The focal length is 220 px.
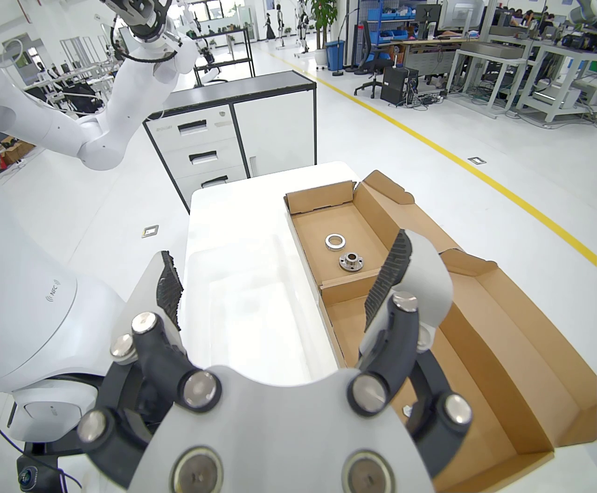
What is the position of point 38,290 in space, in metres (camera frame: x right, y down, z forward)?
(-0.377, 0.083, 0.321)

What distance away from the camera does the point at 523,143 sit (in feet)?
6.997

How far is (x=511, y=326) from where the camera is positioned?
41.0cm

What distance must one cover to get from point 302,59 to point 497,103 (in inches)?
152.71

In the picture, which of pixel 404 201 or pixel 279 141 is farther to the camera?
pixel 279 141

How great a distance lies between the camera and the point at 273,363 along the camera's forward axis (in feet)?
1.308

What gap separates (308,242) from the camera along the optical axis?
0.596 metres

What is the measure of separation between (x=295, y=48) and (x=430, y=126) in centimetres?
441.0

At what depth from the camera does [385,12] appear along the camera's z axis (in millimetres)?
3888

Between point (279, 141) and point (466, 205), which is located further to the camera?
point (466, 205)

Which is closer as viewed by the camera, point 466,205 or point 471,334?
point 471,334

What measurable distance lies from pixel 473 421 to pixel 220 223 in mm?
694

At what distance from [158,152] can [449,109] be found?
3.606 metres

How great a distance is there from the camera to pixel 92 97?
3.728 m

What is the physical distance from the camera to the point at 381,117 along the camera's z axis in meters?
2.868

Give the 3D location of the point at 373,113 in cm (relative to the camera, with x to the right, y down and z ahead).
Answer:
(115.2, -166.1, 298.2)

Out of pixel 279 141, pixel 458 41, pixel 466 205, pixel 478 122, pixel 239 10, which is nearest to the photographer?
pixel 279 141

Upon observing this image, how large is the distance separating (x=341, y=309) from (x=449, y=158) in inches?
91.71

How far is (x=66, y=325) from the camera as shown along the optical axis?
346 mm

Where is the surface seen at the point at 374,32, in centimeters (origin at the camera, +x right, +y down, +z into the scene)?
(158.8, -371.1, 389.7)

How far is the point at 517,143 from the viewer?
213.7 cm

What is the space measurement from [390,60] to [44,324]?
4402 mm

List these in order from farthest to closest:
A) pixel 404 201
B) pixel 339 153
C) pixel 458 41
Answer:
pixel 458 41
pixel 339 153
pixel 404 201
